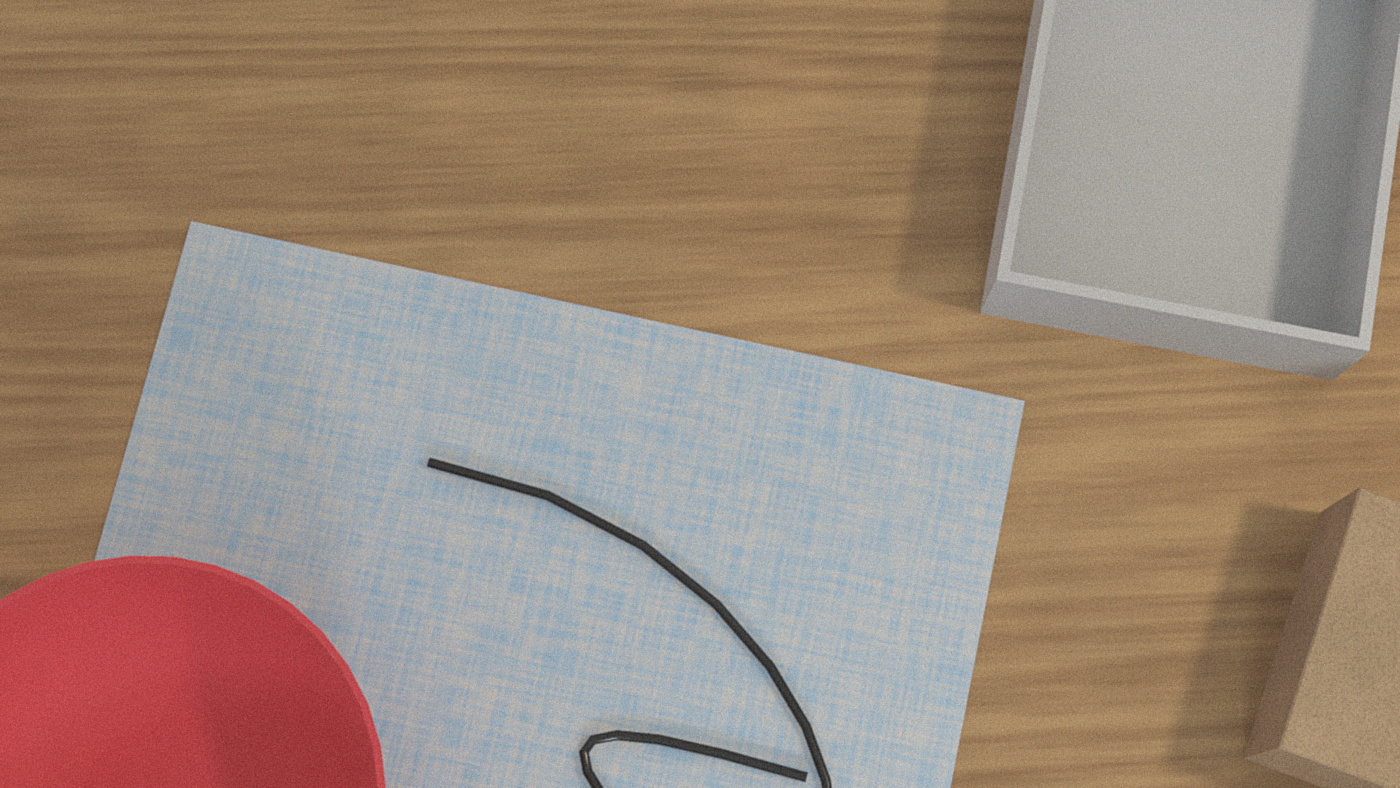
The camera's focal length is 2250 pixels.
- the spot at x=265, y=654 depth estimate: 88.4 centimeters
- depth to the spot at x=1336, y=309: 94.1 centimeters
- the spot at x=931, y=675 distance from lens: 91.2 centimeters
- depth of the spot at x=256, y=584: 84.7 centimeters
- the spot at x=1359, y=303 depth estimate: 90.4 centimeters
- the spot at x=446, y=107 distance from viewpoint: 96.6 centimeters
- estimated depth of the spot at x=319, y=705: 87.8 centimeters
